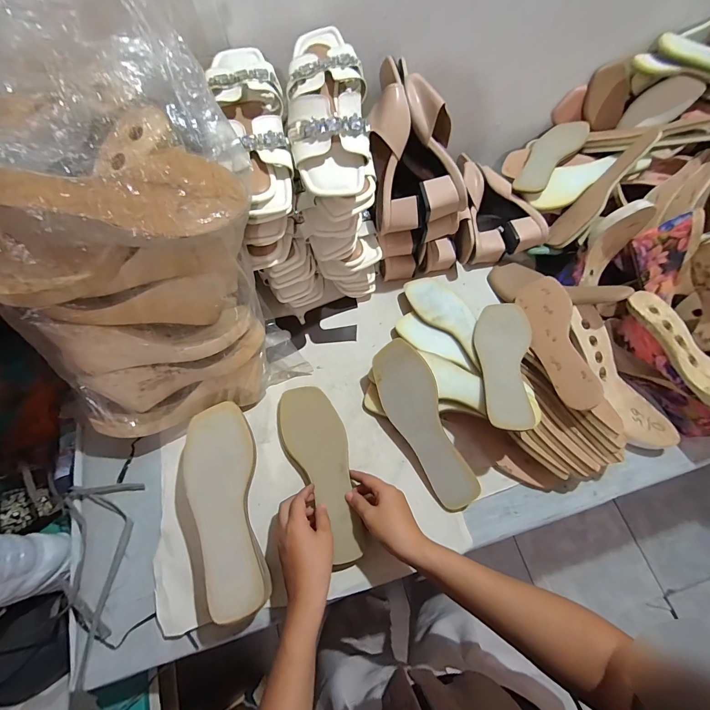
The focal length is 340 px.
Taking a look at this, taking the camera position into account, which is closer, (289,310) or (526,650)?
(526,650)

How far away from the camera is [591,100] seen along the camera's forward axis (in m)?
0.671

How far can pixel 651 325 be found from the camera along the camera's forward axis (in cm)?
52.5

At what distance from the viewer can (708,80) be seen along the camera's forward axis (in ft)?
2.091

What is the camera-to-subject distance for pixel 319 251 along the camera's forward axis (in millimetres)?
526

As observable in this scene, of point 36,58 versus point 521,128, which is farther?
point 521,128

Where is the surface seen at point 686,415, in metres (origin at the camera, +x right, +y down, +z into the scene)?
(0.514, 0.094, 0.531)

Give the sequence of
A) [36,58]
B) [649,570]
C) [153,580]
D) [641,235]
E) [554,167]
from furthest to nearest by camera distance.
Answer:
[649,570] > [554,167] > [641,235] > [153,580] > [36,58]

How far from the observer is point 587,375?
47.0 centimetres

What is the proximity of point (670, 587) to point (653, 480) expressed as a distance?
93.2 cm

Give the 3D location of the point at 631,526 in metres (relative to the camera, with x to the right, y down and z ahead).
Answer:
(0.925, 0.573, 1.149)

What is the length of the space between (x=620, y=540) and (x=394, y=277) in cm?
120.9

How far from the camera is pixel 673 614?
3.427ft

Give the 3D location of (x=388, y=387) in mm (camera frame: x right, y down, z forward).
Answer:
(51, 49, 520)

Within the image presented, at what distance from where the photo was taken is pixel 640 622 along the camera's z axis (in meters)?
1.035

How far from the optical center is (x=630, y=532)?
114.0 centimetres

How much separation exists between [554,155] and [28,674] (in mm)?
1203

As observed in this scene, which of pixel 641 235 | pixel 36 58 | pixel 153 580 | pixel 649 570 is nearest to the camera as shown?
pixel 36 58

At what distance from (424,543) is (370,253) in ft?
1.377

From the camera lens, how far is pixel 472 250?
62.8 cm

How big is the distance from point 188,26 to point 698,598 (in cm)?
184.8

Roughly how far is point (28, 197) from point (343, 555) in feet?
1.571

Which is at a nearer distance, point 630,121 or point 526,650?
point 526,650
